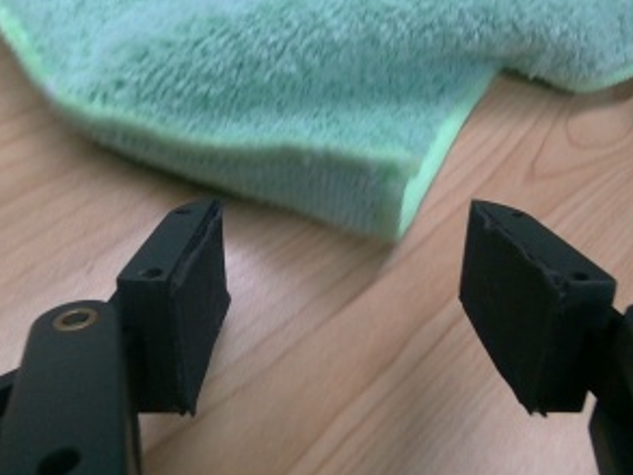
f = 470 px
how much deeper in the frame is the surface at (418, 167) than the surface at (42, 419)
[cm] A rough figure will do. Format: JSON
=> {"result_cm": 10}
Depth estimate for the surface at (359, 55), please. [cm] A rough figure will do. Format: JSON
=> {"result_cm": 14}
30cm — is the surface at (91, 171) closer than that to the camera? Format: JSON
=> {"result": true}
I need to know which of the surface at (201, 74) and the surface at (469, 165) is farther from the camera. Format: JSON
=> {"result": "surface at (469, 165)"}
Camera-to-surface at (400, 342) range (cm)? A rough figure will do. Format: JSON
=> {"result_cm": 12}
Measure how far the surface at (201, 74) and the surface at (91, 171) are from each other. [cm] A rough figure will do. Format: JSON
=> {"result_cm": 4}
